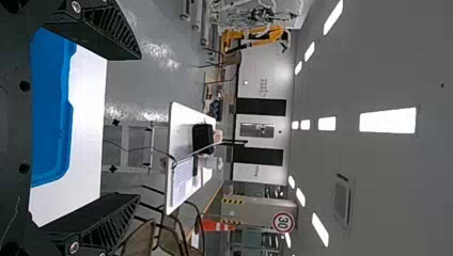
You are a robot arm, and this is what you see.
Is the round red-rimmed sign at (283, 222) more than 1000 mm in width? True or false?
False

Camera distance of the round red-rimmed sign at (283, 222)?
Roughly 4.707 m

